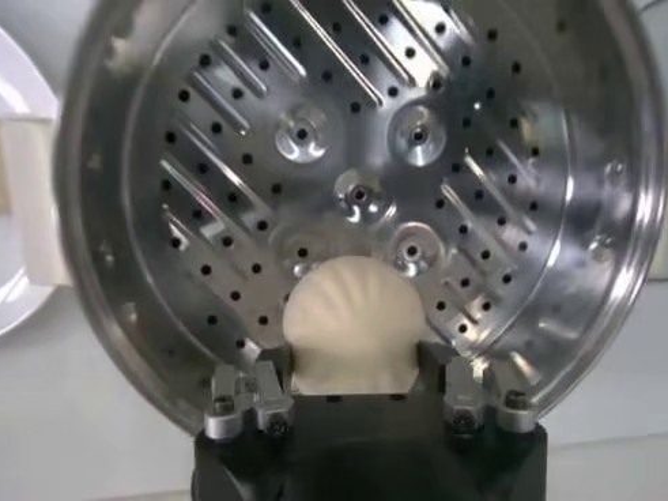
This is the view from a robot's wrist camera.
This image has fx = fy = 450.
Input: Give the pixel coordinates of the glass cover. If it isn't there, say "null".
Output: null
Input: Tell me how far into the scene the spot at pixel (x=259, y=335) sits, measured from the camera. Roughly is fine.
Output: Its depth is about 30 centimeters.
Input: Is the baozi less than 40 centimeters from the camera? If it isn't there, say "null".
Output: Yes
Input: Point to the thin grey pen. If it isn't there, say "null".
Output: null
